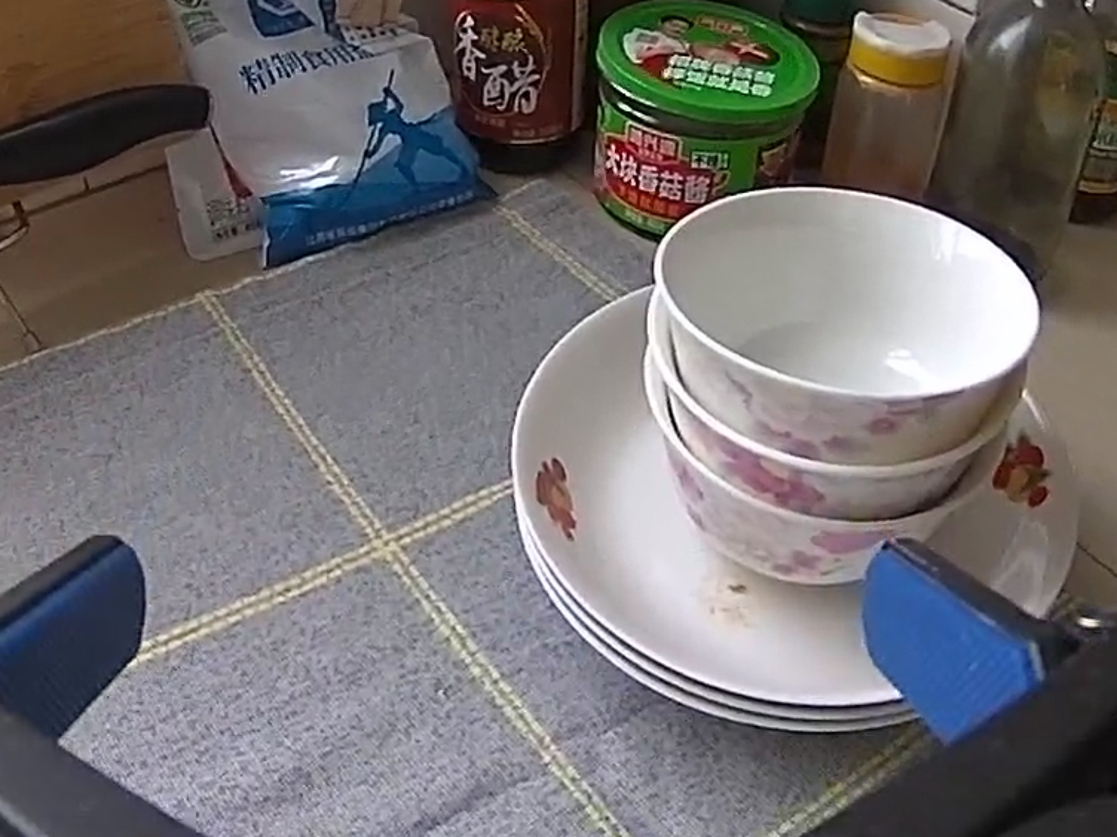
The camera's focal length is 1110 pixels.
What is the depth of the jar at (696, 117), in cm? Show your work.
Real size: about 9.3 cm
Endpoints: (597, 115), (801, 120)
Size in pixels = sqrt((801 - 597)^2 + (120 - 115)^2) = 204 px
Distance = focal length * real size / size in pixels = 1110 * 9.3 / 204 = 50.6 cm
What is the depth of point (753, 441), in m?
0.28
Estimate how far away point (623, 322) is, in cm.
38.5
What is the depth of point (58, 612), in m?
0.11
